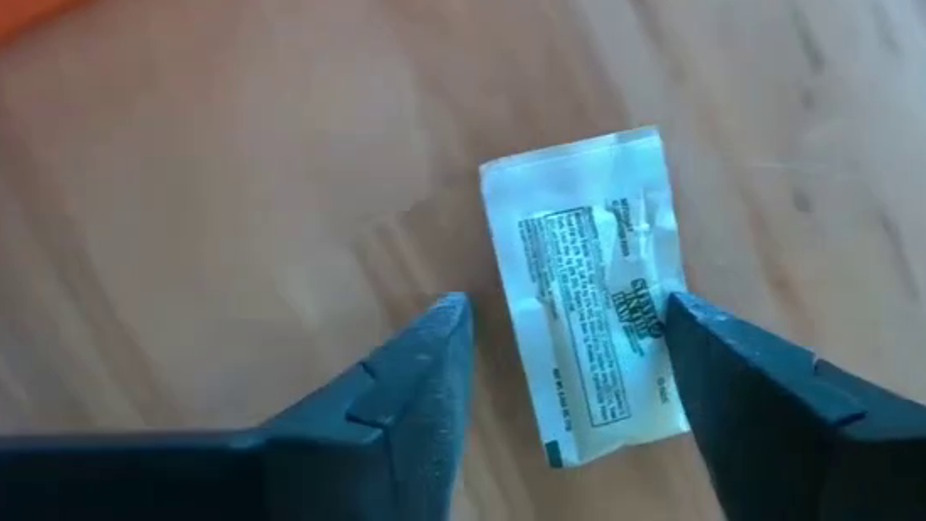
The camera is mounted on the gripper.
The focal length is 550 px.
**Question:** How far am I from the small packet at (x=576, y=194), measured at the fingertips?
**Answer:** About 3 centimetres.

